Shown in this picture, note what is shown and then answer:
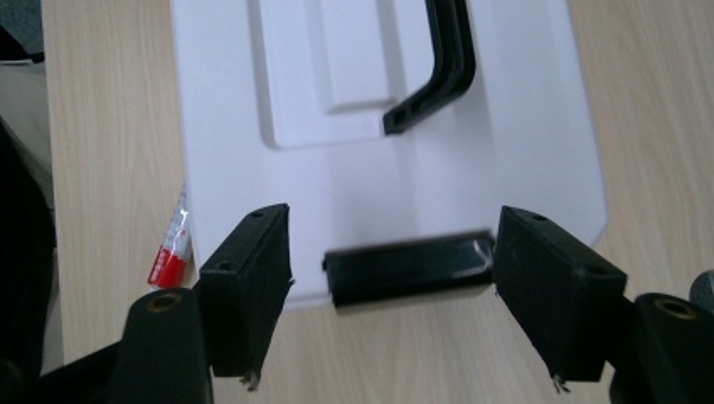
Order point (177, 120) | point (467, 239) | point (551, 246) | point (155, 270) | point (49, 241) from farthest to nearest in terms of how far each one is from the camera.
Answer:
point (49, 241), point (177, 120), point (155, 270), point (467, 239), point (551, 246)

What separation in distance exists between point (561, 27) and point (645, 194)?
0.217 metres

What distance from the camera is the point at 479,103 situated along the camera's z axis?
0.530 feet

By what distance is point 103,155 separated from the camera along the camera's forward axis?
296mm

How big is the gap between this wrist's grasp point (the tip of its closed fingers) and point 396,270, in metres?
0.042

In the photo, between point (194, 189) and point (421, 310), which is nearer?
point (194, 189)

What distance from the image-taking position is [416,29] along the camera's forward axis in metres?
0.163

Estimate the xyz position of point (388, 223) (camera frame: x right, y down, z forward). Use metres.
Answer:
(0.014, 0.009, 0.157)

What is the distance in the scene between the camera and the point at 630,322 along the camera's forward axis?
0.065 m

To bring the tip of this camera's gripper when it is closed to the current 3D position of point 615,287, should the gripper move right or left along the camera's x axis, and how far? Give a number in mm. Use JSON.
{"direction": "right", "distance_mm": 37}

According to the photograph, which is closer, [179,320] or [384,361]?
[179,320]

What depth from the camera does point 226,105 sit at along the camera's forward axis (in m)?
0.158

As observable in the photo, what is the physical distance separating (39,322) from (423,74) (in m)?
0.422

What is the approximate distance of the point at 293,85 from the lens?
16.3 centimetres

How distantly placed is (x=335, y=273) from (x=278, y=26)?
4.46 inches

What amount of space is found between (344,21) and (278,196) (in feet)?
0.276

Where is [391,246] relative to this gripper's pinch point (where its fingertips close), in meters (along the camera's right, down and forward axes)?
(0.006, 0.012, 0.039)

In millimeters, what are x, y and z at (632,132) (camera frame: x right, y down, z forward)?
(236, -60, 310)

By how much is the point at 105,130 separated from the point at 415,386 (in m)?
0.324

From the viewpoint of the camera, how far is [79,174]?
294 mm

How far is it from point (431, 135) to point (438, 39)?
47 mm

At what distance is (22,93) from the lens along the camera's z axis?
370mm

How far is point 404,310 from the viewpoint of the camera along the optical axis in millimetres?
289

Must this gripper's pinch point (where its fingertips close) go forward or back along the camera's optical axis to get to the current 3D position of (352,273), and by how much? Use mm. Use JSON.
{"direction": "forward", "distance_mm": 35}

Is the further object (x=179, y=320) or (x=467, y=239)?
(x=467, y=239)

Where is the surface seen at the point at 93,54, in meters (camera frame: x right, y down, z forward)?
(-0.222, -0.124, 0.306)

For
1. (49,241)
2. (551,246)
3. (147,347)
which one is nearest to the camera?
(147,347)
